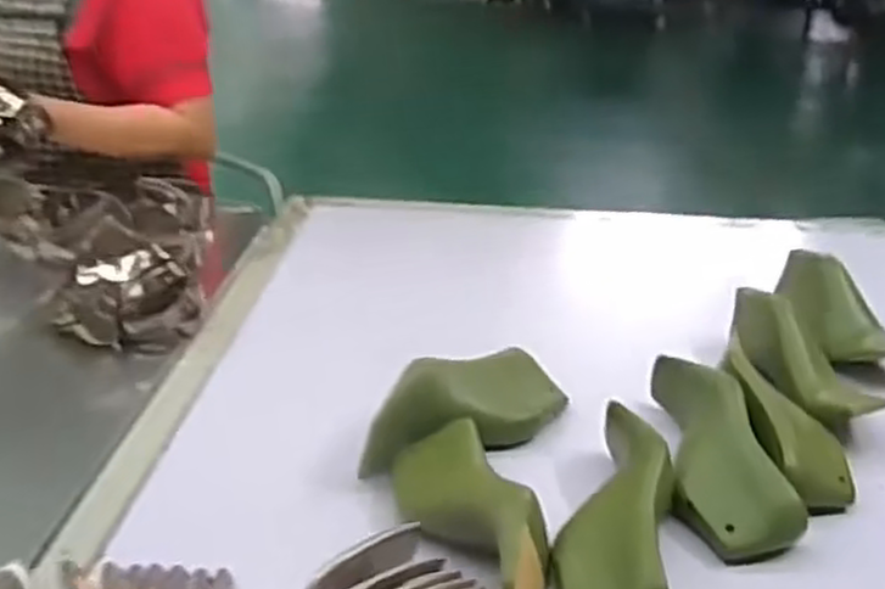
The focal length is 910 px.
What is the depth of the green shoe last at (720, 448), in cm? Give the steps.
Opposite edges: (658, 358), (771, 558)
Physical size ≈ 21.0 cm
Size in the image = √((771 - 658)² + (558 - 358)²) = 230 px
Depth = focal length · physical size / size in the image = 910 · 21.0 / 230 = 83.1 cm
